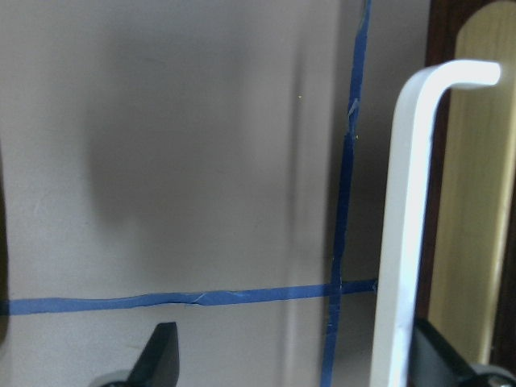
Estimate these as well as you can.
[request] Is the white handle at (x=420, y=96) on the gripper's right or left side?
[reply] right
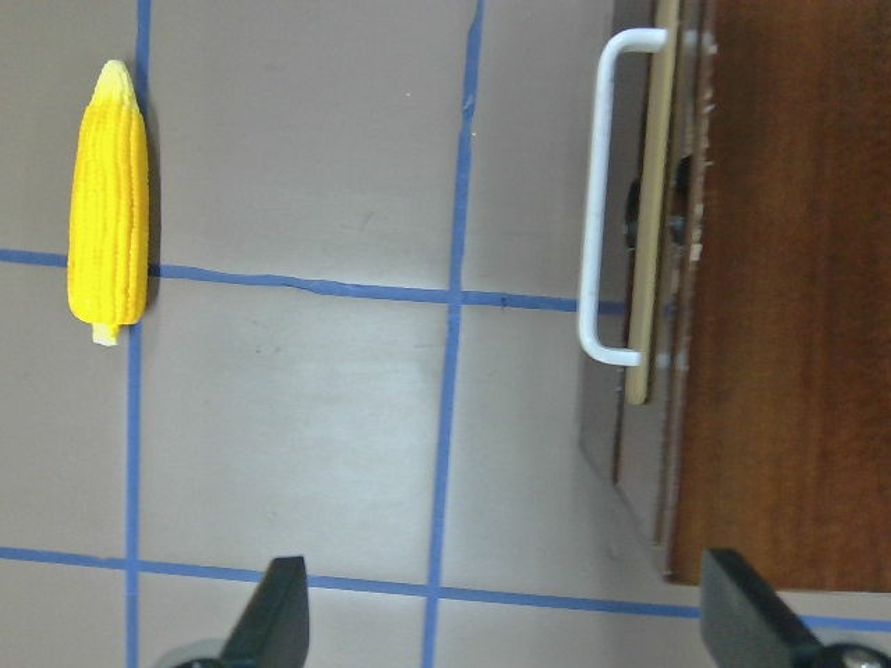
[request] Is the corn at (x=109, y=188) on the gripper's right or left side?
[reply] left
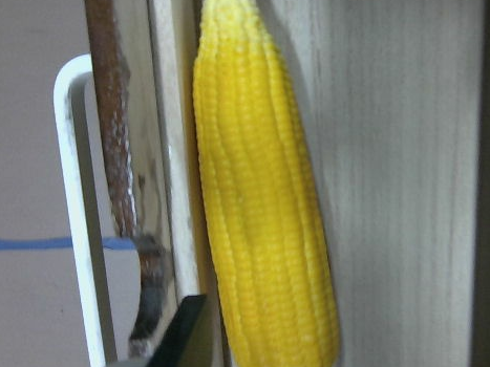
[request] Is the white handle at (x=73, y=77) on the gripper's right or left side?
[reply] left
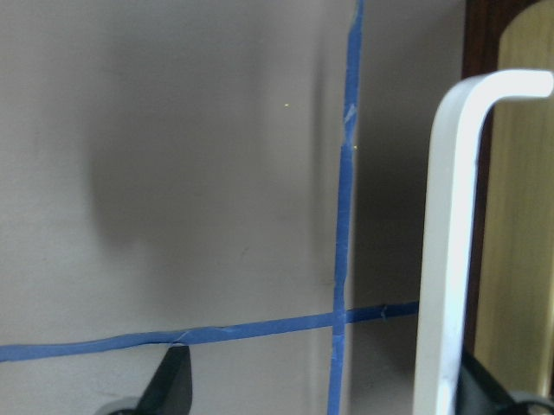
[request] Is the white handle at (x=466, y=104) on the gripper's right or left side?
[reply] right
